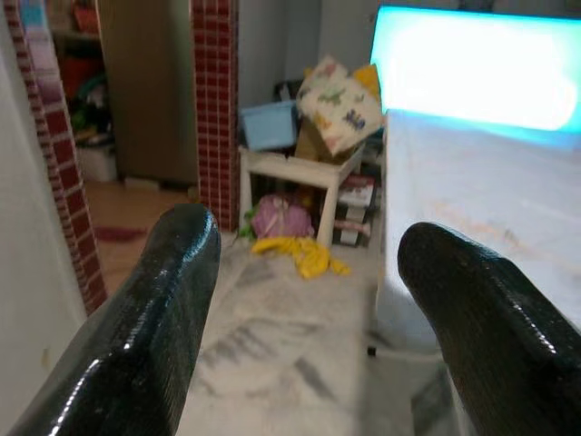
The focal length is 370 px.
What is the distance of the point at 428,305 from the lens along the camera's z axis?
92mm

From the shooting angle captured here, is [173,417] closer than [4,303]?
Yes

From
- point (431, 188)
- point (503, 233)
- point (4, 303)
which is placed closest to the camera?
point (503, 233)

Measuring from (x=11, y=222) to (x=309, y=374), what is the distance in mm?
796

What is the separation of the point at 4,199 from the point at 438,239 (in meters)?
0.700

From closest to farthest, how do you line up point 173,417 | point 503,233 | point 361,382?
point 173,417 < point 503,233 < point 361,382

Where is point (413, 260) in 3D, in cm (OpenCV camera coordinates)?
(3.3, 1.1, 10.0)

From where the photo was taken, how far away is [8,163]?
0.581 meters

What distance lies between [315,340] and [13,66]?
98.4cm

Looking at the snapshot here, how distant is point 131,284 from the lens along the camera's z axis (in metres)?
0.065

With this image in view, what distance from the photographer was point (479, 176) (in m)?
0.523

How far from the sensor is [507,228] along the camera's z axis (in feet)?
1.257

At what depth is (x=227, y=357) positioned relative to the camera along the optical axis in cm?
106.5

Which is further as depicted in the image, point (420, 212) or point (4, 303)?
point (4, 303)

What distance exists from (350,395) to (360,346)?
18.4 centimetres

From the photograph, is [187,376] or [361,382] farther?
[361,382]

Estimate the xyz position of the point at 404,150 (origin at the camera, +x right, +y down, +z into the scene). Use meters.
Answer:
(0.186, -0.114, 0.615)

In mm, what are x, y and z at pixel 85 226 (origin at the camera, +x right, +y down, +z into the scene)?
(-416, 17, 735)

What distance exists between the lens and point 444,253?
0.086 m

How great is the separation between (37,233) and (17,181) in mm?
104

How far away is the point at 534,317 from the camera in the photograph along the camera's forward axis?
62 millimetres

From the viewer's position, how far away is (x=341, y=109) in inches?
55.83
